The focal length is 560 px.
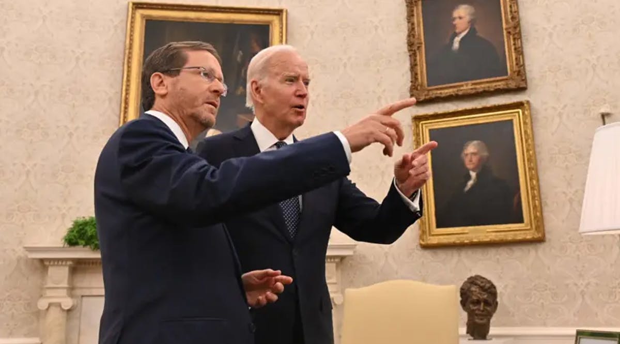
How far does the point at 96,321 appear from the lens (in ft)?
14.7

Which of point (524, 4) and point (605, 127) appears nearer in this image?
point (605, 127)

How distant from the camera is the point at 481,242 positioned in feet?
14.1

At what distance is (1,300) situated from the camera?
4.51 meters

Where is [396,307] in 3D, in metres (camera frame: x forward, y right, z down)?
(3.32, 0.51, 0.80)

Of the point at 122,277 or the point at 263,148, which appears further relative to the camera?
the point at 263,148

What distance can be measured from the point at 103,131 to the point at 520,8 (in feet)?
12.3

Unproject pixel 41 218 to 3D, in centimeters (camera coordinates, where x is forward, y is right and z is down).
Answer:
(471, -226, 39)

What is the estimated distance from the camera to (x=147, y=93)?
151 cm

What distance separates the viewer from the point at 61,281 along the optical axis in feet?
14.5

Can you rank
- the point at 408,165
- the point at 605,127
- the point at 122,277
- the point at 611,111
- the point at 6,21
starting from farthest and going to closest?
the point at 6,21 > the point at 611,111 > the point at 605,127 > the point at 408,165 > the point at 122,277

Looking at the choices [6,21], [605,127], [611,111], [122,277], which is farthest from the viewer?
[6,21]

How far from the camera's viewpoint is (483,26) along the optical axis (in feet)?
15.5

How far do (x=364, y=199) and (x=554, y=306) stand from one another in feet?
9.39

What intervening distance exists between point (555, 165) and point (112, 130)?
3.73 m

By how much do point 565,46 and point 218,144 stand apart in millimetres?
3675

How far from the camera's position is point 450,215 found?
446 centimetres

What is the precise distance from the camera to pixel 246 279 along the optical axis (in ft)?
4.85

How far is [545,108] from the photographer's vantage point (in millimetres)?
4453

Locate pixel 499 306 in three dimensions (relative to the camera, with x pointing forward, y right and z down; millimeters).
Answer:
(4219, 1431, 1014)

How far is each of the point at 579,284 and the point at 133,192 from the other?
380cm

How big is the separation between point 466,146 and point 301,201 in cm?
308
